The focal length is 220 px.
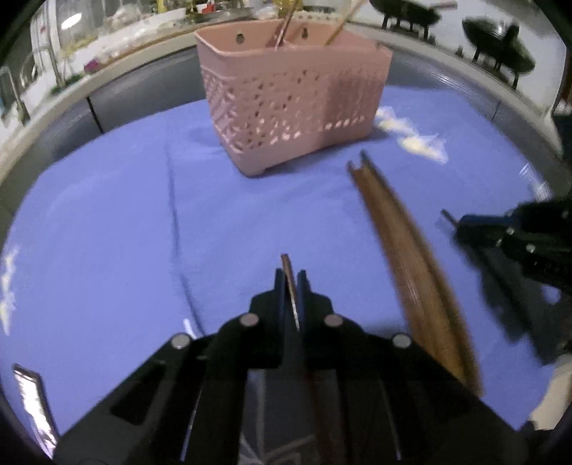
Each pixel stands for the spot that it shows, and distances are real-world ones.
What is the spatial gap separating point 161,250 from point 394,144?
0.253 m

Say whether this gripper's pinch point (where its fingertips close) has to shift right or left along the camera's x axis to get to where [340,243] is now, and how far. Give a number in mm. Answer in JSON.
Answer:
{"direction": "right", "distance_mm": 35}

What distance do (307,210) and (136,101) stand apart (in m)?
0.573

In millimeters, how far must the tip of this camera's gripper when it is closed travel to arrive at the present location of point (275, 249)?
26

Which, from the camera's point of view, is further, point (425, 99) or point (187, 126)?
point (425, 99)

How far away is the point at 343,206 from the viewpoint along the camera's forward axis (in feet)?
0.545

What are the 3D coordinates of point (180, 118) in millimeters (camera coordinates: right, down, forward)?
(-153, -150, 254)

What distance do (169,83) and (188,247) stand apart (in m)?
0.570

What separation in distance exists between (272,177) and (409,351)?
15.8 centimetres

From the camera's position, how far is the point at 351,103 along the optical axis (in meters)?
0.171

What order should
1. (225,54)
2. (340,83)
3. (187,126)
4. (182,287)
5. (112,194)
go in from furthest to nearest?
(187,126) → (112,194) → (340,83) → (182,287) → (225,54)

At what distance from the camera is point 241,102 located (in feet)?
0.403

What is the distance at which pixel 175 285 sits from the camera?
0.126 meters

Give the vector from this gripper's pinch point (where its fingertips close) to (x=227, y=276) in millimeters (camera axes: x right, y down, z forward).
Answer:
(-38, -3, 2)

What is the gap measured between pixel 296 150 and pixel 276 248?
0.294 feet

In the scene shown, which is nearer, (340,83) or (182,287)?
(182,287)

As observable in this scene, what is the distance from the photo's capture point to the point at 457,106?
35.8 cm

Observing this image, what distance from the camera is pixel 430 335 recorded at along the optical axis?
0.109m

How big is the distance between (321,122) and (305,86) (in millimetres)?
43

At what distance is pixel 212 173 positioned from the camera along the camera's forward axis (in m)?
0.183

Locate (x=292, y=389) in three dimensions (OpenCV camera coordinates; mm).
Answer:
(2, 88, 95)

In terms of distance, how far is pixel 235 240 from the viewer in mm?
147

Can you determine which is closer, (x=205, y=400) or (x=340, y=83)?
(x=205, y=400)

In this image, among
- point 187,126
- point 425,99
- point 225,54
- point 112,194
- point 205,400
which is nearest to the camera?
point 205,400

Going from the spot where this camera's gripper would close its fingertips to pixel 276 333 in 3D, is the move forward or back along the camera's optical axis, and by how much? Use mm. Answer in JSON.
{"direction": "back", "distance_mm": 56}

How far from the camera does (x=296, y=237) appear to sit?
0.150 meters

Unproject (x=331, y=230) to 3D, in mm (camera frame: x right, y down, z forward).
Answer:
(29, 3, 154)
